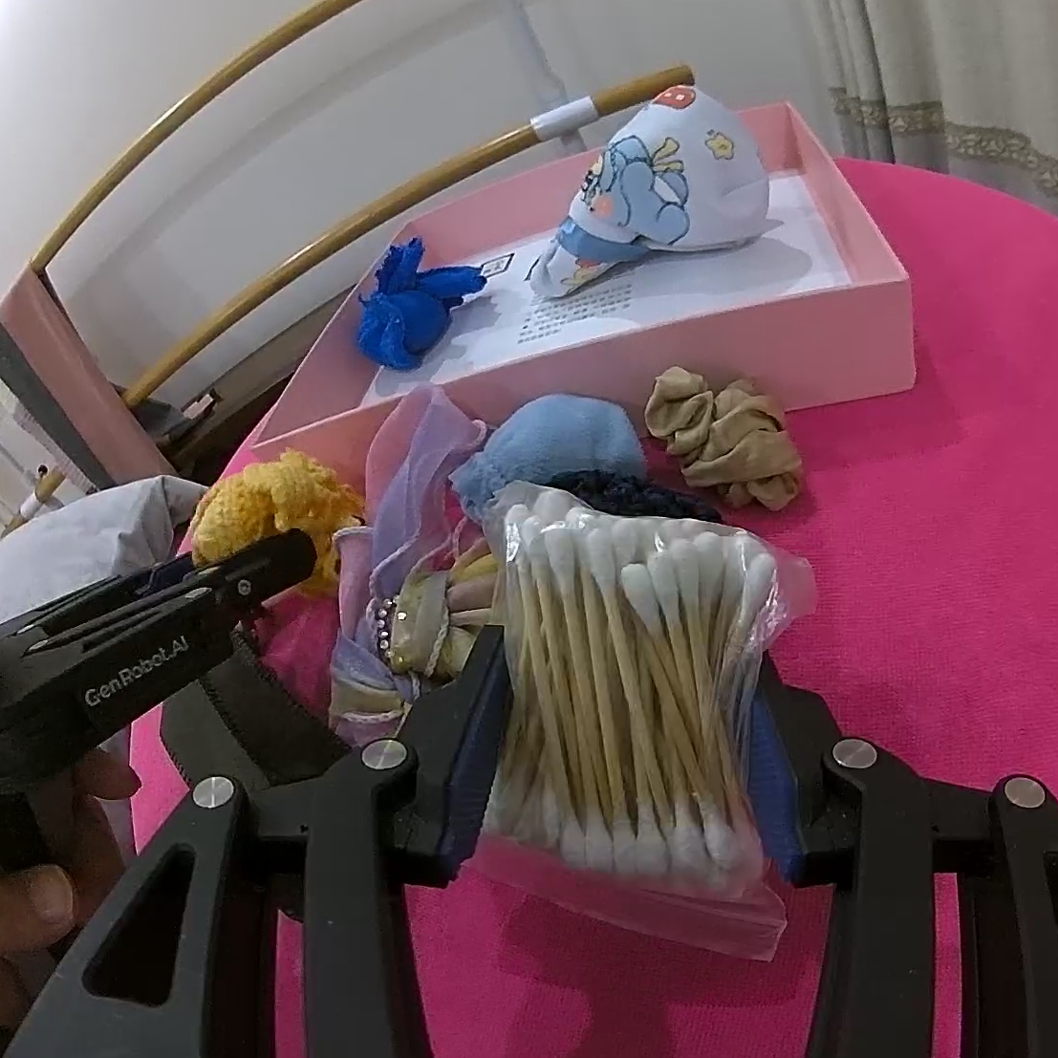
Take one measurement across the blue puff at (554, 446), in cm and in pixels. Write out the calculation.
Actual size ≈ 5.9 cm
Opposite edges: (451, 474), (632, 426)
Size in pixels = √((632 − 451)² + (474 − 426)²) = 187 px
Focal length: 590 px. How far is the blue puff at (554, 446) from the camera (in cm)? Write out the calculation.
Depth = focal length × actual size ÷ size in pixels = 590 × 5.9 ÷ 187 = 18.6 cm
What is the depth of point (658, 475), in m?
0.203
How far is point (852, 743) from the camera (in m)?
0.075
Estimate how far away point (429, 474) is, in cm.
17.4
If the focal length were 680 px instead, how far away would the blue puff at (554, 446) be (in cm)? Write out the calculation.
Depth = focal length × actual size ÷ size in pixels = 680 × 5.9 ÷ 187 = 21.5 cm
